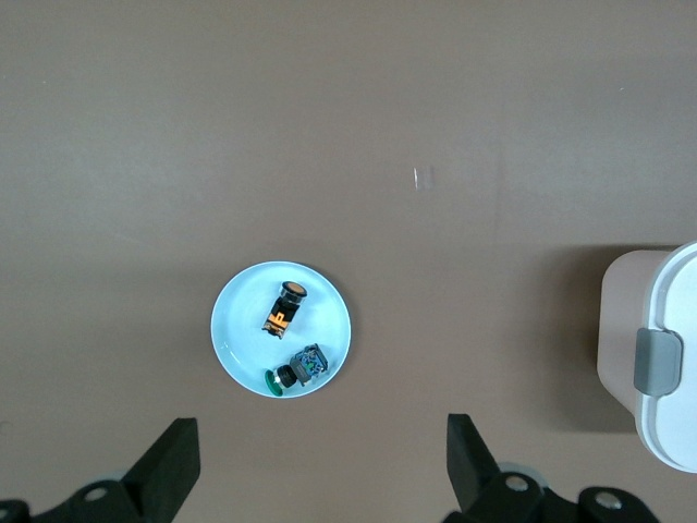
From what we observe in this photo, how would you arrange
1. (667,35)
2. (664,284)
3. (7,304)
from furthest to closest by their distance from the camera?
(7,304), (667,35), (664,284)

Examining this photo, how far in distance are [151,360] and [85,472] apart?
0.206 meters

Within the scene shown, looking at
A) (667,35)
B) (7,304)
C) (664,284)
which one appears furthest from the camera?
(7,304)

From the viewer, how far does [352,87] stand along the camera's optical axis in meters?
0.526

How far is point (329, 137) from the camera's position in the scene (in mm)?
536

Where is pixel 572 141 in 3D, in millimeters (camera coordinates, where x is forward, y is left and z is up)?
(523, -275, 156)

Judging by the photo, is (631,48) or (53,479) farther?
(53,479)

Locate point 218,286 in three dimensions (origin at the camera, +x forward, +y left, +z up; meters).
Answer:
(0.570, 0.181, -0.026)

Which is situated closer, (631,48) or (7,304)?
(631,48)

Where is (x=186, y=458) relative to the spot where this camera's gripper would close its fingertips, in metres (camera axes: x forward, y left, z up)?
(-0.025, 0.045, -0.002)

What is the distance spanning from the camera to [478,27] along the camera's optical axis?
510 millimetres

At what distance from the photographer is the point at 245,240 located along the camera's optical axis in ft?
1.835

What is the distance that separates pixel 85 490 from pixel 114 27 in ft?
1.987

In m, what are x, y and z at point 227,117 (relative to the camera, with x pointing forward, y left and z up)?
(0.539, 0.160, 0.191)

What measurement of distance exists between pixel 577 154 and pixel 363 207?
0.907 feet

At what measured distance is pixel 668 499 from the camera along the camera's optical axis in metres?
0.578

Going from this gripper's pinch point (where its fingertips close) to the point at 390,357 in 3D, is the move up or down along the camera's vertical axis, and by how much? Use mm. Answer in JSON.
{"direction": "down", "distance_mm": 61}

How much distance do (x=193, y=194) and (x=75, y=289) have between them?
21.6 cm

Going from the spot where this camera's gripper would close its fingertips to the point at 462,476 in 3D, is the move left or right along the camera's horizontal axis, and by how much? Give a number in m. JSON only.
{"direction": "right", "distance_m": 0.044}

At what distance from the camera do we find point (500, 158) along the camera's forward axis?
52.9cm

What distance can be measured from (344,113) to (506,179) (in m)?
0.221

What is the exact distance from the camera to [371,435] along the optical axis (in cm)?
58.6

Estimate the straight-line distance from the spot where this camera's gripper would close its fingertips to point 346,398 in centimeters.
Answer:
43.3

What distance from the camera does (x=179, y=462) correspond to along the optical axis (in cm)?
13.3

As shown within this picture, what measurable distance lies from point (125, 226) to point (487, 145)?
19.10 inches

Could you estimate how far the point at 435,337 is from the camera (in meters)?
0.564

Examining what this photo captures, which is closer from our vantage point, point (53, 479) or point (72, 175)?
point (72, 175)
